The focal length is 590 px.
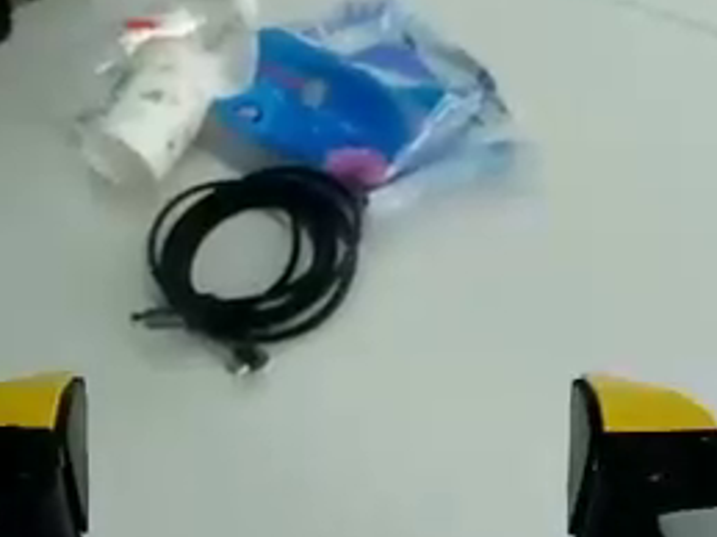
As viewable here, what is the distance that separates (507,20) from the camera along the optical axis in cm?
42.4

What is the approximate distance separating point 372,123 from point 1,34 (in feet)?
1.486

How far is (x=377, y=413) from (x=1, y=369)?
0.190 metres

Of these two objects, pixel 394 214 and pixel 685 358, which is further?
pixel 394 214

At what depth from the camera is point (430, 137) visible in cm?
29.7

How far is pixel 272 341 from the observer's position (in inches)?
10.55

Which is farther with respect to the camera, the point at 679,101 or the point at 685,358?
the point at 679,101

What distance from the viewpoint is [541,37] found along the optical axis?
0.407 meters

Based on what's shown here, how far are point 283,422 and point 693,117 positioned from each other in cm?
30.9

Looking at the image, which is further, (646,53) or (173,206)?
(646,53)

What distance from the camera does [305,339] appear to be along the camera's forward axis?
26.9 cm

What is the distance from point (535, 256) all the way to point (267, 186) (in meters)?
0.149

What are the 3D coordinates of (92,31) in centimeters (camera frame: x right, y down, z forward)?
(-25.6, -21.8, 48.6)

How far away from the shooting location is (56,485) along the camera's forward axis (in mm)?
78

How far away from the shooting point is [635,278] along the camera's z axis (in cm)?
26.9

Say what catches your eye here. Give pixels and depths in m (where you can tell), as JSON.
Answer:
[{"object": "bottle", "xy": [181, 48], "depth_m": 0.328}, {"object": "cable", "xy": [258, 244]}, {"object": "cup", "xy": [150, 123], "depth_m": 0.305}, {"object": "bag", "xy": [366, 101], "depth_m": 0.316}]

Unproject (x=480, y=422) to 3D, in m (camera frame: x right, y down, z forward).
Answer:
(0.050, 0.065, 0.235)

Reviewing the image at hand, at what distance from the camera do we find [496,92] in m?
0.367
